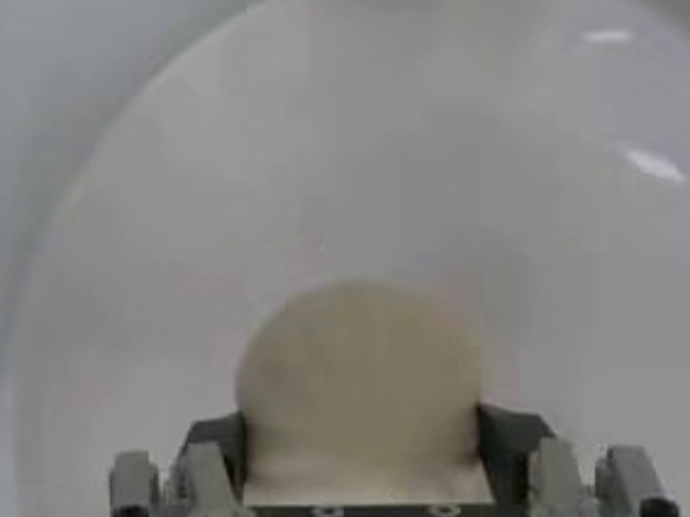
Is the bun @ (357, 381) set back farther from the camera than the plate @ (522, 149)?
No.
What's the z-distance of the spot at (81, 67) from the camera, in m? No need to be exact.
It's about 0.28m away.
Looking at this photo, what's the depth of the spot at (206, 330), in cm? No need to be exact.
28cm from the camera.
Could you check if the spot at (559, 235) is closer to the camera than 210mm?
No.
